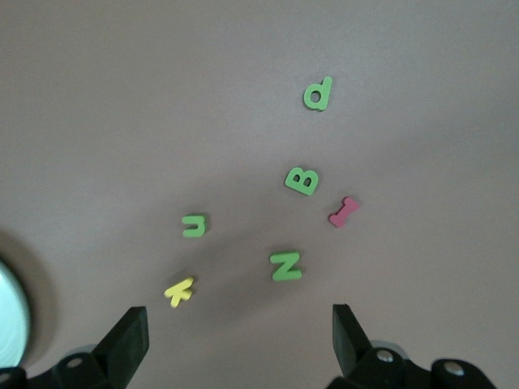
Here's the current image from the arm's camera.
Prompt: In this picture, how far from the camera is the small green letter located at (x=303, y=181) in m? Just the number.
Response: 0.330

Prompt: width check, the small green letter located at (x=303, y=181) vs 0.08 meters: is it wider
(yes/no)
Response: no

